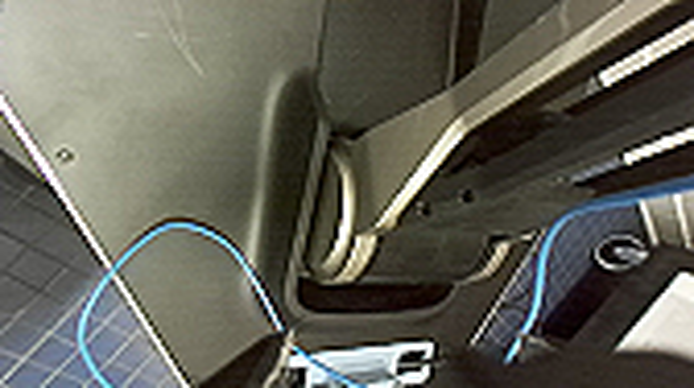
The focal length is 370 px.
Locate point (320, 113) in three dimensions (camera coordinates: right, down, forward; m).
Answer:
(-0.018, -0.074, 0.304)

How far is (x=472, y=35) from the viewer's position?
42.8cm

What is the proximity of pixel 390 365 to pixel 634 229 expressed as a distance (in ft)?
4.239

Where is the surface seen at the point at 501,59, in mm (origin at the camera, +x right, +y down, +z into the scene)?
(85, -76, 196)

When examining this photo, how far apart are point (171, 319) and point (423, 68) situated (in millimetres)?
368

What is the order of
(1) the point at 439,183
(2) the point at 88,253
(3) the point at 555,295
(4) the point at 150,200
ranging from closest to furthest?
(1) the point at 439,183 → (4) the point at 150,200 → (2) the point at 88,253 → (3) the point at 555,295

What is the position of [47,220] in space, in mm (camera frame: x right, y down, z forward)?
(-423, 26, 526)

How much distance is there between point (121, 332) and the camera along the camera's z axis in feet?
1.987

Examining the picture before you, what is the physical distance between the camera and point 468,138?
0.737ft

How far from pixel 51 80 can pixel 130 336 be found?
19.75 inches

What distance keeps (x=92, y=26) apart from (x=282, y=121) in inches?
5.84

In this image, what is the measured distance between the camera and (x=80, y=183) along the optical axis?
10.43 inches

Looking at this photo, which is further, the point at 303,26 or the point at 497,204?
the point at 303,26

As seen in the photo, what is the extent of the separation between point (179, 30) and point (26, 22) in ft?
0.306

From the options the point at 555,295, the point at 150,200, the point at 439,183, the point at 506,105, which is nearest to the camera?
the point at 506,105

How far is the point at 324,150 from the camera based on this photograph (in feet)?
0.999

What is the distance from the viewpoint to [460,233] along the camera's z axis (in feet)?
1.013

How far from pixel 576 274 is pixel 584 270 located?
0.042 metres

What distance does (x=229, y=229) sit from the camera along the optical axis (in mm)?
321

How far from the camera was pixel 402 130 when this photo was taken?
0.823 feet

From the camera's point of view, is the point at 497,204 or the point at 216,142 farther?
the point at 216,142

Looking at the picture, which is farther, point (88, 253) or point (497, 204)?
point (88, 253)

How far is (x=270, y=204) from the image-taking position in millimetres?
327
